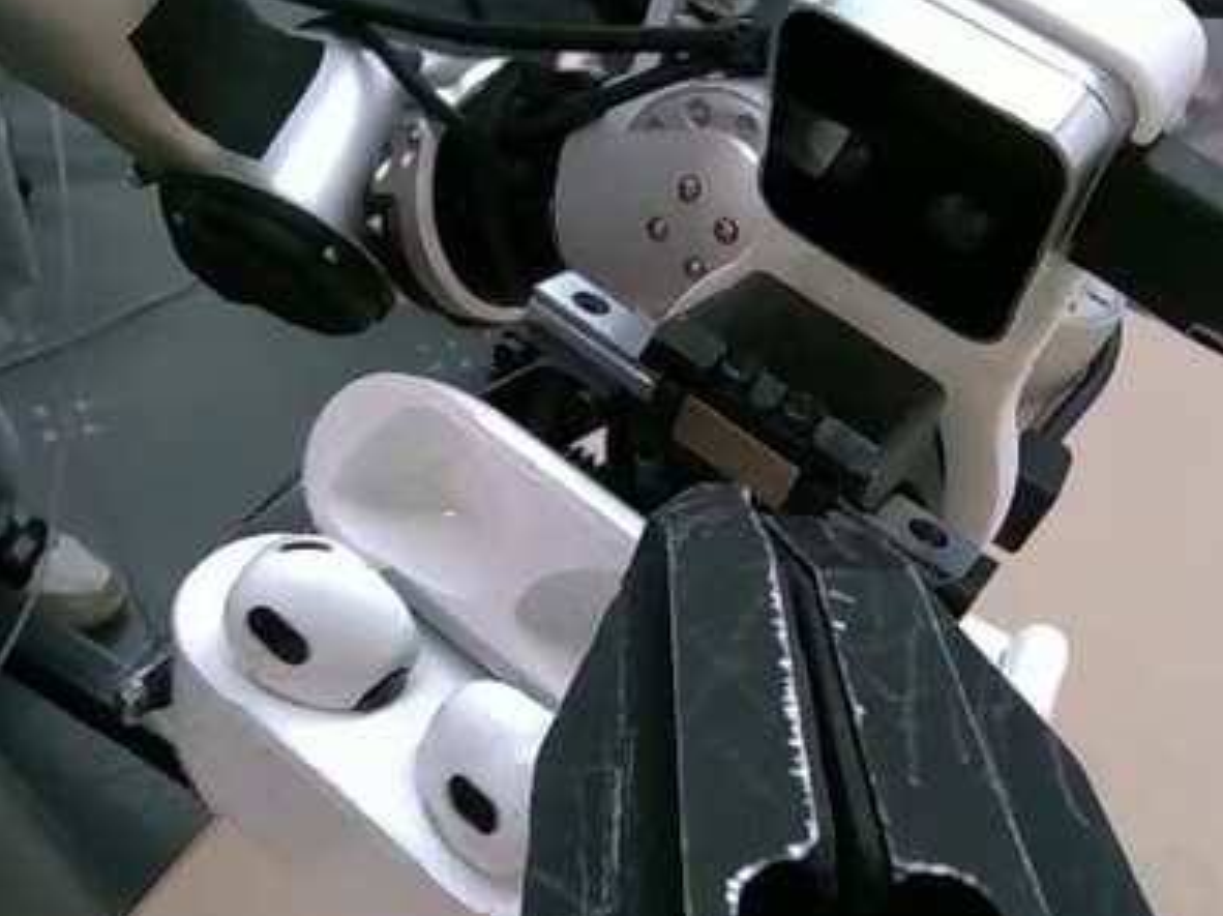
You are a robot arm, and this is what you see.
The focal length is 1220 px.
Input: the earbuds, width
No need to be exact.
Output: 2 cm
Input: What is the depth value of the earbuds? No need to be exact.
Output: 13 cm
